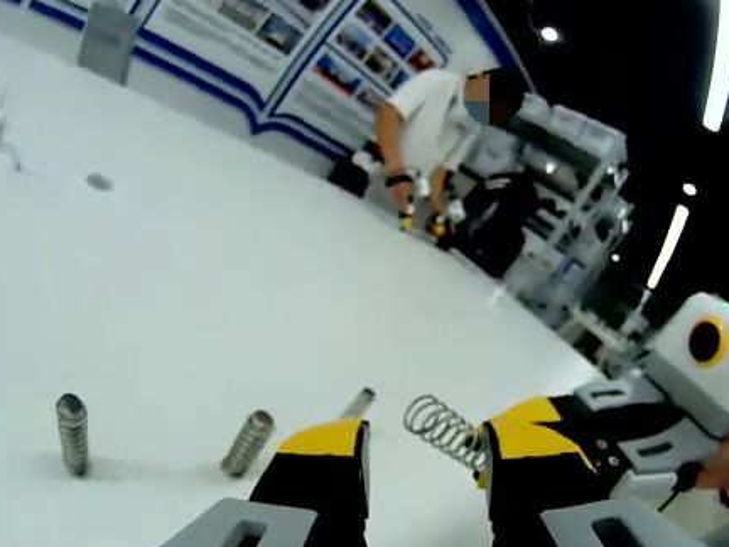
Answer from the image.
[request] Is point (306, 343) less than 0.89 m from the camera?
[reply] yes
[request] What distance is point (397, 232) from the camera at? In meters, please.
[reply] 1.231 m
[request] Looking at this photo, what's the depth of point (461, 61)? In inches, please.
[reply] 97.8 in
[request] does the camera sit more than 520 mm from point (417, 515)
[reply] no
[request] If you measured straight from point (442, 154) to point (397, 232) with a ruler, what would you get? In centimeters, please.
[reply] 54.4 cm
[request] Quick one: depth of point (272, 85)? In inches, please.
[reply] 75.7 in
